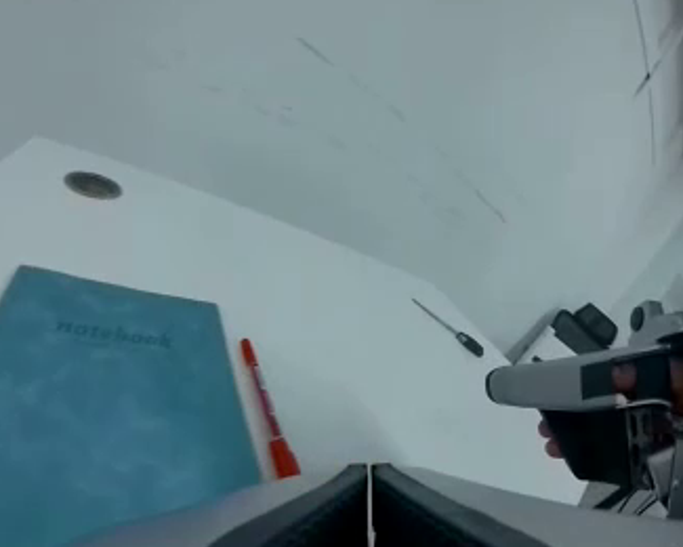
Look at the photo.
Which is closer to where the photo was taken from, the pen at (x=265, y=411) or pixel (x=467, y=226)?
the pen at (x=265, y=411)

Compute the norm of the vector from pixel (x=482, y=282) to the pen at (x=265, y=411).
1362 mm

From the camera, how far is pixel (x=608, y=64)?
905 mm

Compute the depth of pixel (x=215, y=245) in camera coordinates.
365 mm

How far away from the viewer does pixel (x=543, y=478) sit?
310 mm

